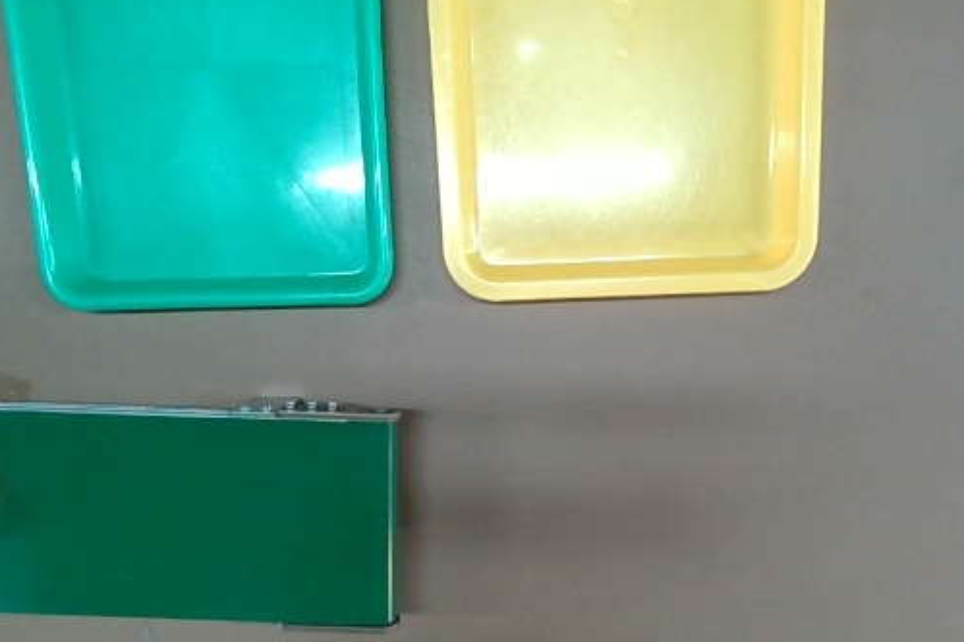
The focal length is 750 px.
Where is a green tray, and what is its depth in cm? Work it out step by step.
Pixel: (199, 82)
Edge pixels: (22, 129), (383, 120)
Span in the image = √((383 − 22)² + (129 − 120)²) = 361 px
Physical span ≈ 24.9 cm
Distance = focal length × physical span ÷ span in the image = 750 × 24.9 ÷ 361 = 51.7 cm
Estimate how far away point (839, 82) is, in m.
0.530
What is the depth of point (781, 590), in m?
0.602
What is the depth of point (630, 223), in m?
0.550
